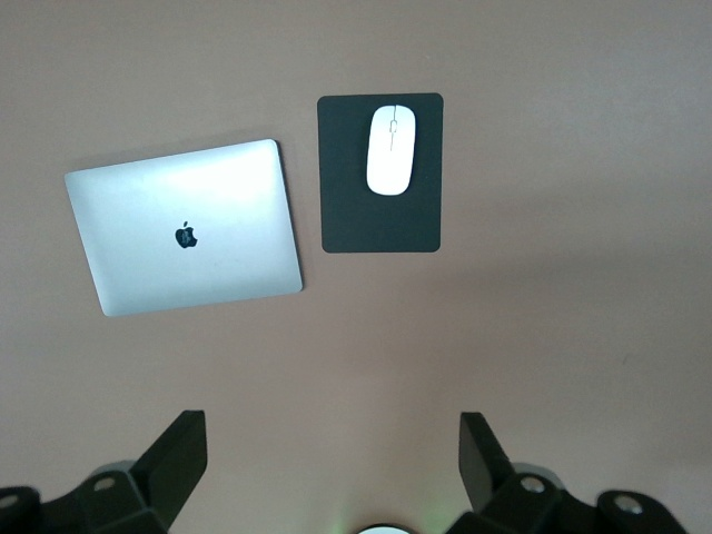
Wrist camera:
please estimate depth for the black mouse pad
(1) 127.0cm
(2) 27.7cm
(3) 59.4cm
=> 3
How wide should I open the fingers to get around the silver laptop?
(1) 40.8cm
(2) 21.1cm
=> 2
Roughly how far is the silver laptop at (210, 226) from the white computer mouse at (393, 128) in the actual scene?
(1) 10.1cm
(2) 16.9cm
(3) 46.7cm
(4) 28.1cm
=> 4
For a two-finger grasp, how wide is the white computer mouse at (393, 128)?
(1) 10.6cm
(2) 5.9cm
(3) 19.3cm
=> 2
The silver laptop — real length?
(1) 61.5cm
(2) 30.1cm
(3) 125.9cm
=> 2
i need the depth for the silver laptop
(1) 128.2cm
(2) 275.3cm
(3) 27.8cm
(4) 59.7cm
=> 4
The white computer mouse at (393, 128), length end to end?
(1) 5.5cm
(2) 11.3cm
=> 2
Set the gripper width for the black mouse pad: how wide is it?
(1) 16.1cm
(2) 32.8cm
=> 1
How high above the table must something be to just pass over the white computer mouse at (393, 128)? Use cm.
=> 1.9cm
